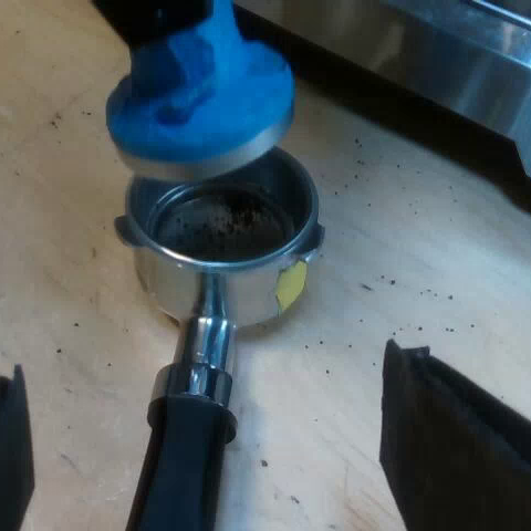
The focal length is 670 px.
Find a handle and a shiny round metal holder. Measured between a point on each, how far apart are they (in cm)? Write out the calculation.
Handle: pixel (178, 486), depth ≈ 17.3 cm
Shiny round metal holder: pixel (225, 243), depth ≈ 22.5 cm
Difference across the image ≈ 6.6 cm
Depth difference = 22.5 - 17.3 = 5.2 cm
Straight-line distance = √(difference across the image² + depth difference²) = √(6.6² + 5.2²) = 8.4 cm
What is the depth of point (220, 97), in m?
0.165
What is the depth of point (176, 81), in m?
0.164
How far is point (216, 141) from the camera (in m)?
0.165
